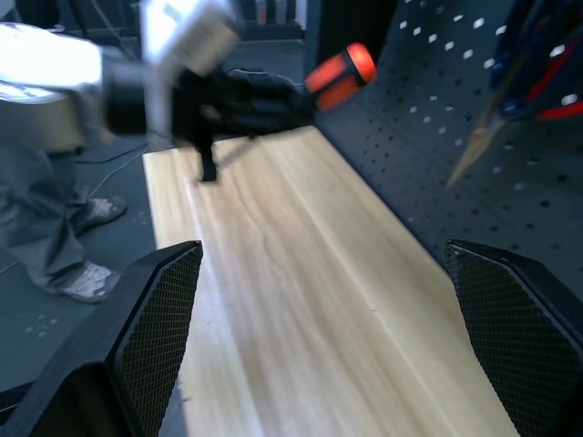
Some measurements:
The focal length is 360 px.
What is the distance between the camera and point (376, 413), in millimeters? 288 mm.
What depth would a depth sensor at the camera report for point (337, 340), in millimeters? The depth is 335 mm.
Given point (190, 78) and point (287, 367), return the one farther from the camera. Looks like point (287, 367).
Depth estimate for point (153, 421), please. Measure in millimeters. Depth: 68 mm.
What's the z-distance of point (265, 287) from the camera, in millimeters? Around 377 mm.
